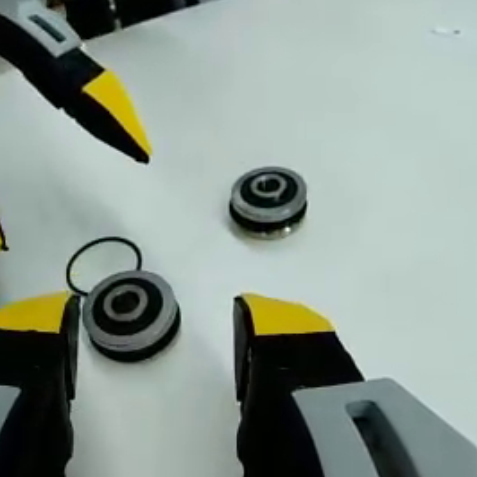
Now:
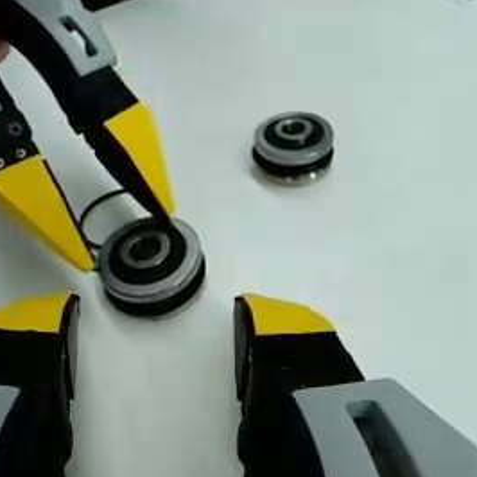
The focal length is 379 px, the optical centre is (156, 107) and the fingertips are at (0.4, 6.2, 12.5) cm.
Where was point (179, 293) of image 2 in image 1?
[156, 342]
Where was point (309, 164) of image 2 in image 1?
[283, 220]
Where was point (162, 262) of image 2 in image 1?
[140, 316]
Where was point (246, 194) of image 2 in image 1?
[222, 247]
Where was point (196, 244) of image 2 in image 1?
[171, 298]
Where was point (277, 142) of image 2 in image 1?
[252, 199]
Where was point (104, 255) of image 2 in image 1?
[88, 306]
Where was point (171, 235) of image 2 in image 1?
[148, 290]
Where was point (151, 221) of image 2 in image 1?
[130, 275]
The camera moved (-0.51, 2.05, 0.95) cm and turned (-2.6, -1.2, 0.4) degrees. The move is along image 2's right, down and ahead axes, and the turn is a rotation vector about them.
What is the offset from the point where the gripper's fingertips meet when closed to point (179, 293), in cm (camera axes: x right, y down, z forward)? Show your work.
Match in image 1: (156, 342)
Lens distortion: too large to triangulate
Depth ~ 12.5 cm
Right of the camera ~ 0.8 cm
Down from the camera ~ 6.7 cm
Offset = (right, down, depth) - fingertips = (0.8, 6.7, 12.5) - (0.4, 6.2, 12.5) = (0.4, 0.5, 0.0) cm
Between the fingers? yes
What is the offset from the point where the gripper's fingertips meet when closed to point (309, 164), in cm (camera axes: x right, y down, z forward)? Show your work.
Match in image 1: (283, 220)
Lens distortion: too large to triangulate
Depth ~ 16.7 cm
Right of the camera ~ 7.2 cm
Down from the camera ~ 2.7 cm
Offset = (right, down, depth) - fingertips = (7.2, 2.7, 16.7) - (0.4, 6.2, 12.5) = (6.8, -3.5, 4.2) cm
Between the fingers? no
